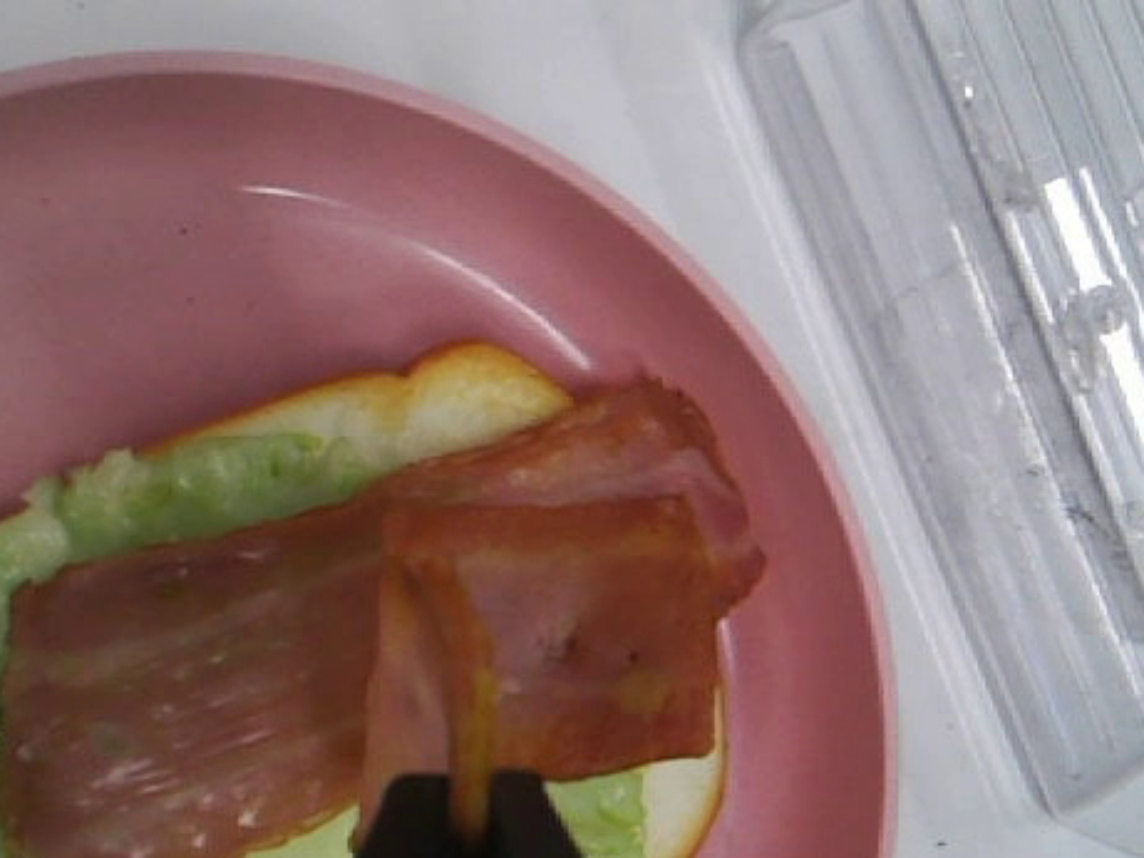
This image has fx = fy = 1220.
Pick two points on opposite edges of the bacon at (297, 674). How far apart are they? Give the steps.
Physical size ≈ 12.8 cm
Endpoints: (0, 760), (754, 543)
Apparent size = sqrt((754 - 0)^2 + (760 - 543)^2) = 785 px
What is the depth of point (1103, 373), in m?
0.27
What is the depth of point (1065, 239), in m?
0.26
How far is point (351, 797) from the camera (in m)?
0.18
